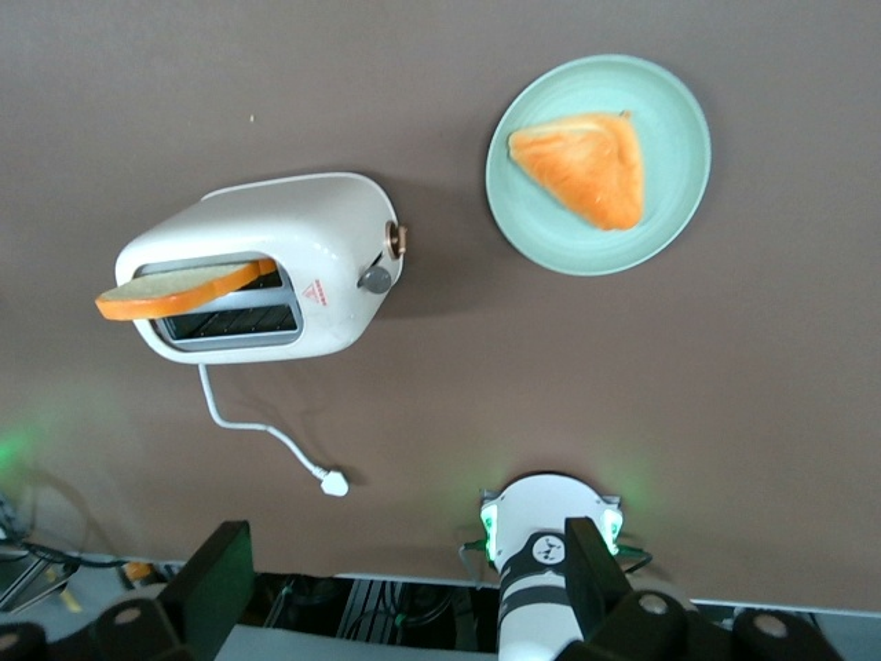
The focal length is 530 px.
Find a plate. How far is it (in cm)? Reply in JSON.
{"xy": [600, 83], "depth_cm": 46.8}
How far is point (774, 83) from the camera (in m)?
0.45
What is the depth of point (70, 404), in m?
0.79
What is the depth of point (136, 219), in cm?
61.4
